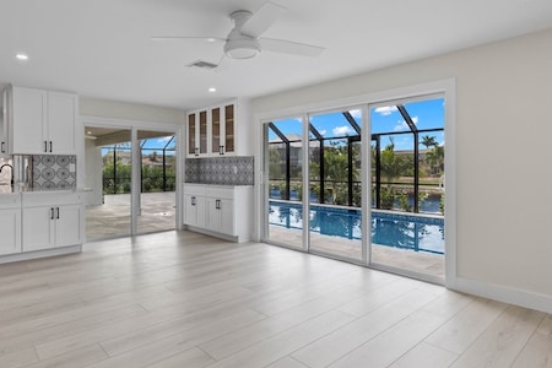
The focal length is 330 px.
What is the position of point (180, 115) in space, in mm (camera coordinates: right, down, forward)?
(-1920, -1364, 6426)

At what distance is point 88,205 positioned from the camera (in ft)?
19.9

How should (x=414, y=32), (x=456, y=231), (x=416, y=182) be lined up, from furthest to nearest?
(x=416, y=182), (x=456, y=231), (x=414, y=32)

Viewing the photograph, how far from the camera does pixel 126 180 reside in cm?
589

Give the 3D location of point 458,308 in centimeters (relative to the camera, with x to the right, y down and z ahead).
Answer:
(153, 106, 317)

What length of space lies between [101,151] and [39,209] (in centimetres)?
183

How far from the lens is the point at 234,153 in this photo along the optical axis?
5.46 metres

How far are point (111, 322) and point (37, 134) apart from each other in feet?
11.0

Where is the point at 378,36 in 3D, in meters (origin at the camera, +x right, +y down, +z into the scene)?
(0.87, -1.30, 3.02)

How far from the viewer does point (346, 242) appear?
5285 mm

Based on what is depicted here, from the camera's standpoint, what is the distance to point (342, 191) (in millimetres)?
4914

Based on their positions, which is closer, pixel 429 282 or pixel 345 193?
pixel 429 282

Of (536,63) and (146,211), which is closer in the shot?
(536,63)

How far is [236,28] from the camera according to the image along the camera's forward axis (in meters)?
2.39

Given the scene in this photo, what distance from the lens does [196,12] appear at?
7.72 ft

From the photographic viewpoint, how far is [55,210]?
4.37 m

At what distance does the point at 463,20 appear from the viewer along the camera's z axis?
110 inches

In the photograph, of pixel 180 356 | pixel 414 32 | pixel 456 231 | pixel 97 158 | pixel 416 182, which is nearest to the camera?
pixel 180 356

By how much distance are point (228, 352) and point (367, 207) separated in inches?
102

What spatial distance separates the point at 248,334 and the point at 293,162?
313 centimetres

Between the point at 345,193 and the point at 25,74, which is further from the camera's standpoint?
the point at 345,193

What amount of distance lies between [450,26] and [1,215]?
5.31 m

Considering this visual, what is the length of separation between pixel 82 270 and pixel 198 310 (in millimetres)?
1883
